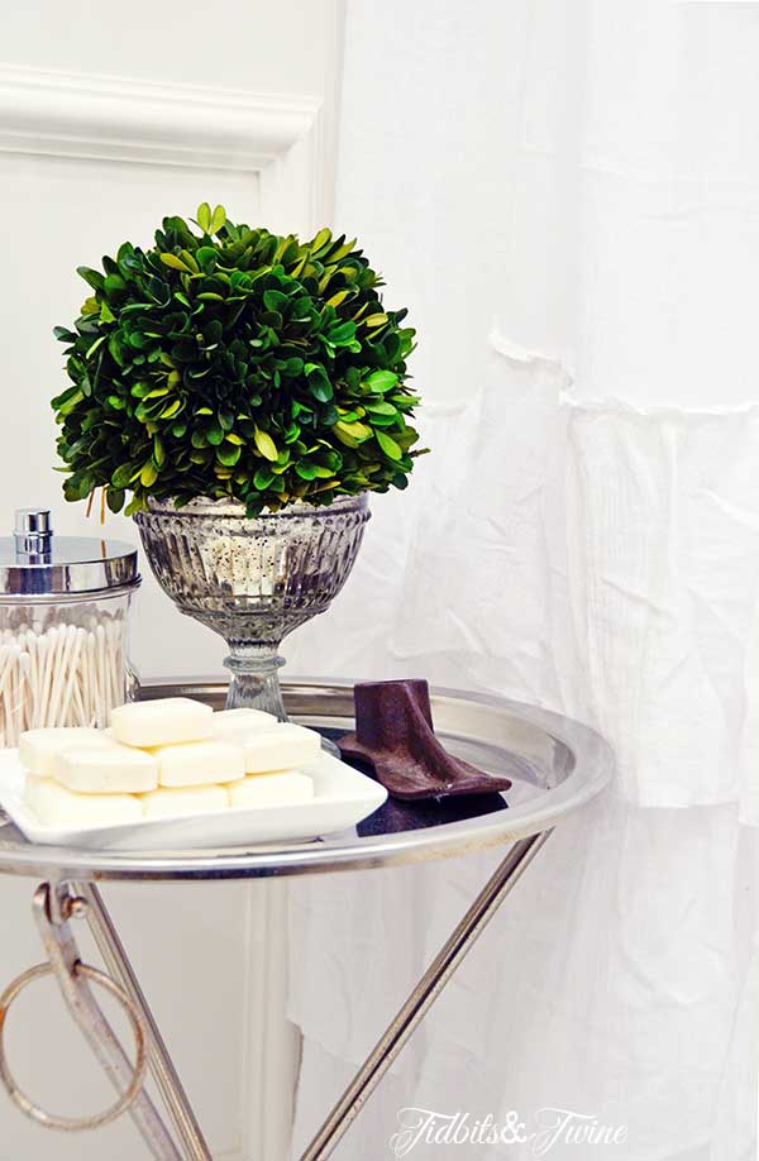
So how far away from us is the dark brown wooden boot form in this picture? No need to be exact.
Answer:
1.3 m or so.
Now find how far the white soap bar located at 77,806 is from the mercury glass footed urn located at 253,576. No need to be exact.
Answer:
About 0.2 m, straight-line.
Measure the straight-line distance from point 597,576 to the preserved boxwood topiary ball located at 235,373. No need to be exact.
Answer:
Roughly 0.3 m in a straight line.
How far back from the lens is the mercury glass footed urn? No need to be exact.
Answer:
Estimated at 1.3 m.
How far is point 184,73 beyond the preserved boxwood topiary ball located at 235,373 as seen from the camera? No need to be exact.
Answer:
0.3 m.
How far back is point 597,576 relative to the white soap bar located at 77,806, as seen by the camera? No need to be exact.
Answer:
0.2 m more distance.
